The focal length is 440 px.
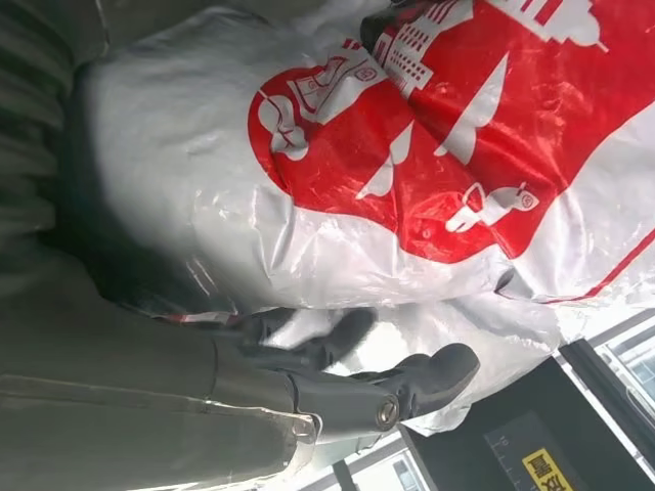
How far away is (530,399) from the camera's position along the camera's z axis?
325 mm

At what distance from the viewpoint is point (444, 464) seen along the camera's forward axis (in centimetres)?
30.9

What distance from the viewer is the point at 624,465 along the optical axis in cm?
29.2

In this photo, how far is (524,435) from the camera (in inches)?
12.27

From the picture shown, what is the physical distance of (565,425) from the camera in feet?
1.023

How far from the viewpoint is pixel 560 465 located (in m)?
0.297

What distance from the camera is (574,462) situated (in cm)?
29.7

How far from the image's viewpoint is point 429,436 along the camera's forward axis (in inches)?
12.50
